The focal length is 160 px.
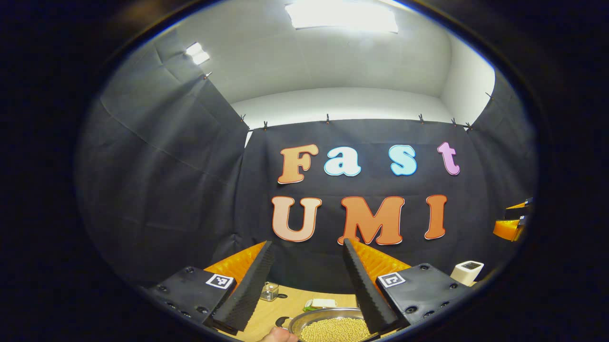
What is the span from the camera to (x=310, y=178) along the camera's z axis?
0.82 m

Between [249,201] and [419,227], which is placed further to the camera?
[249,201]

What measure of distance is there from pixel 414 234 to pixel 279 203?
0.76m

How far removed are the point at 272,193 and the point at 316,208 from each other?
10.79 inches

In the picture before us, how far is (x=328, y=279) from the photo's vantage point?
61.4 cm

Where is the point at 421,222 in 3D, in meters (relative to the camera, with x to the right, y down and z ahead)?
(0.599, 0.288, 0.560)

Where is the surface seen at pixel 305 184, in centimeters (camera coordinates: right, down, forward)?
(1.3, 7.4, 82.1)

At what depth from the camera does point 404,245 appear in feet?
1.80

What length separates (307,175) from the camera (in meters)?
0.83

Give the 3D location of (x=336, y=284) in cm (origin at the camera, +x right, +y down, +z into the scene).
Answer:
(17.8, 68.7, 59.6)

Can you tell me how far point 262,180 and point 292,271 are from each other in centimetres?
63.2

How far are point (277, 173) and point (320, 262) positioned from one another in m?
0.62

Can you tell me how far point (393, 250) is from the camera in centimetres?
56.0

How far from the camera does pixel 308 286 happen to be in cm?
61.9

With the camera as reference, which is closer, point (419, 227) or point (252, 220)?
point (419, 227)

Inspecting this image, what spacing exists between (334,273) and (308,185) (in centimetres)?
57.3

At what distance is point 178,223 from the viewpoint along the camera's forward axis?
1.553 feet

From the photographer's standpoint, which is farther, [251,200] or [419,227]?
[251,200]

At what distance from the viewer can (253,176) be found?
2.966ft

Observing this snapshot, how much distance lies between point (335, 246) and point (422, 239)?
47.1 centimetres

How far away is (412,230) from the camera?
56.1 centimetres
